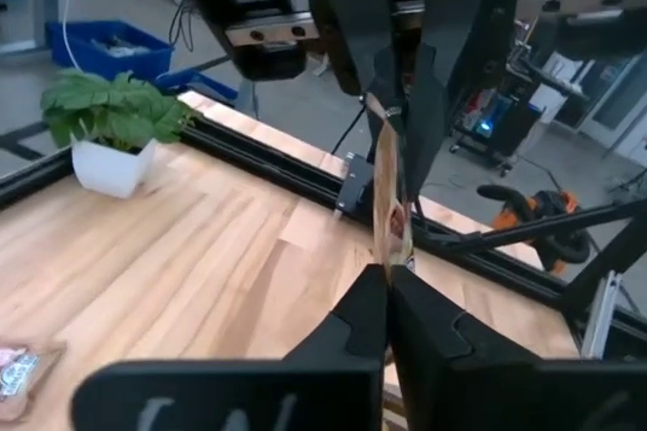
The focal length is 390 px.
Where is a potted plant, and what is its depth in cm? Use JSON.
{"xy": [109, 117], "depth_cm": 38.8}
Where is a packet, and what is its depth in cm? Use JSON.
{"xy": [6, 363], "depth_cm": 27.7}
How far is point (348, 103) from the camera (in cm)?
380.0
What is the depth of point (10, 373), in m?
0.27
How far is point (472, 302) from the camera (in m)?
0.57
